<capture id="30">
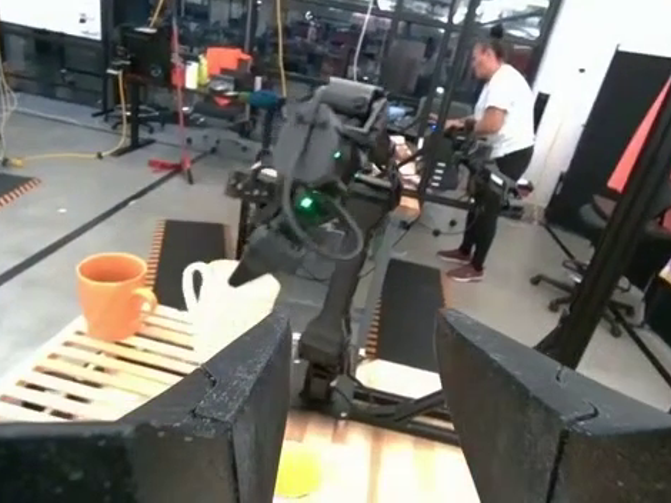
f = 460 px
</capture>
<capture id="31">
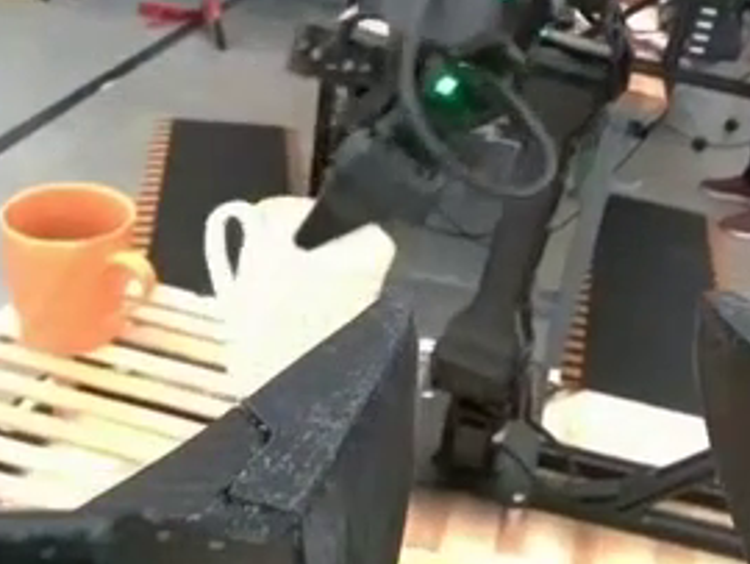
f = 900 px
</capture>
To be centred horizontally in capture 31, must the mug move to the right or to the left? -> Right.
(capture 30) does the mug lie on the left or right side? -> Left.
